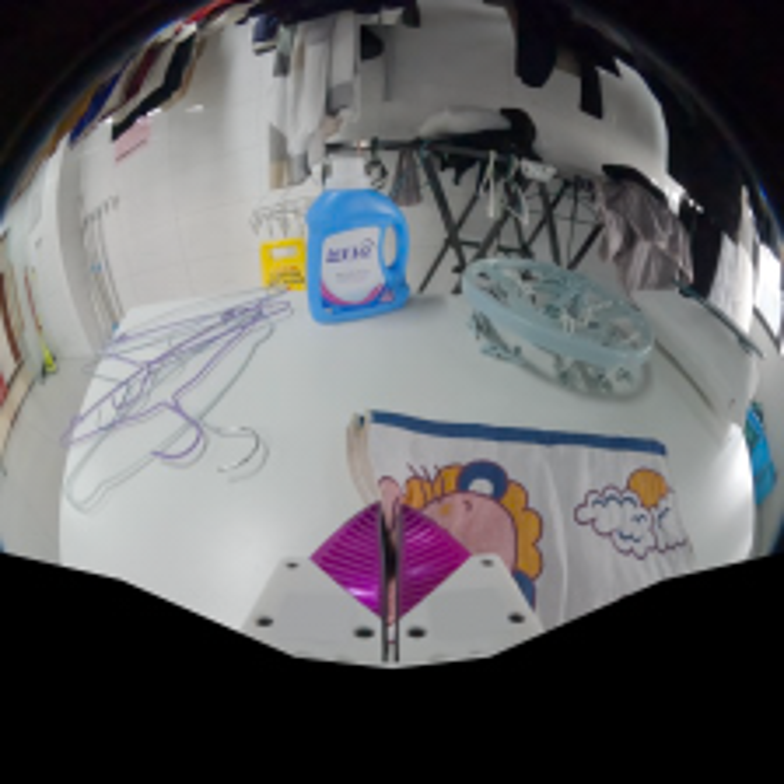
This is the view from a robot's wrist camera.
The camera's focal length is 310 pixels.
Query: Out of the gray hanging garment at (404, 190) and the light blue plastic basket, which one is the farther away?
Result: The gray hanging garment.
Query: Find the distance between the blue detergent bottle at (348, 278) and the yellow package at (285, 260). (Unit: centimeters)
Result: 106.5 cm.
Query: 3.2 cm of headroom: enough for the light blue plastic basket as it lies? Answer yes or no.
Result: No.
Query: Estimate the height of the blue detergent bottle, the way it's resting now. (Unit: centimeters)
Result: 21.9 cm.
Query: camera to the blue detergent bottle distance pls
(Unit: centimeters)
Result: 39.2 cm.
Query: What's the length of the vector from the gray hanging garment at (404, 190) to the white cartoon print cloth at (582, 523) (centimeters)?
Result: 117.4 cm.
